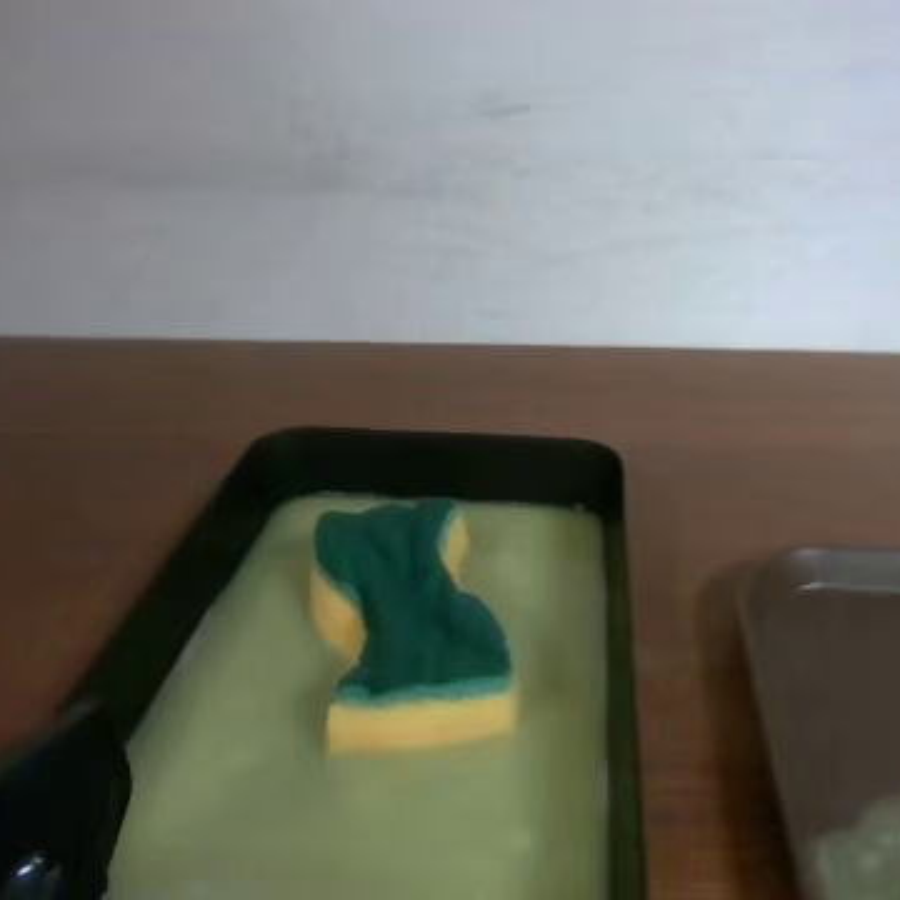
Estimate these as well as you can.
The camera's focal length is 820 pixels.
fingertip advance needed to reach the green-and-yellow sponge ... 14.8cm.
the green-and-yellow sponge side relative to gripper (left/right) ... Left.
